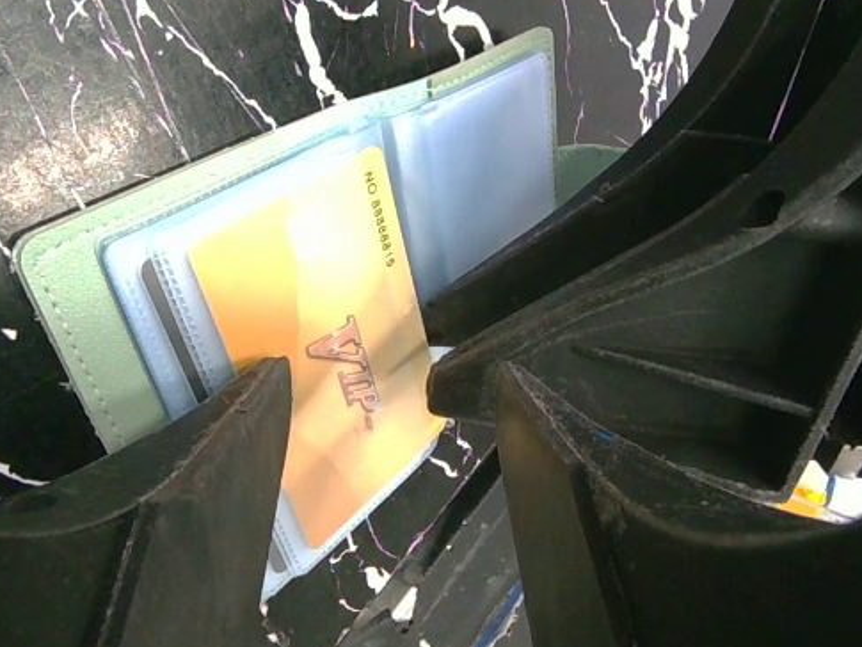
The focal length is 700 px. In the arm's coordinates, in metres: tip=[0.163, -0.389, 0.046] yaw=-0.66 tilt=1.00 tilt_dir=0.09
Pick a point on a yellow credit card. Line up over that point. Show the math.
Yellow credit card: at (306, 281)
Going straight down, the gripper lands at: (324, 358)
Error right in the picture ~ -0.004 m
Error up in the picture ~ 0.020 m
Picture right, in the arm's axes = (cos(yaw), sin(yaw)) = (cos(-0.66), sin(-0.66)) = (0.790, -0.613)
Picture up, in the arm's axes = (-sin(yaw), cos(yaw)) = (0.613, 0.790)
Move = error right * picture right + error up * picture up = -0.004 * (0.790, -0.613) + 0.020 * (0.613, 0.790) = (0.009, 0.018) m
Goal = tip + move = (0.163, -0.389) + (0.009, 0.018) = (0.172, -0.371) m
Distance to move = sqrt(0.009**2 + 0.018**2) = 0.02012 m
Lined up before the move (within 0.02 m)? 0.02012 >= 0.02, so no
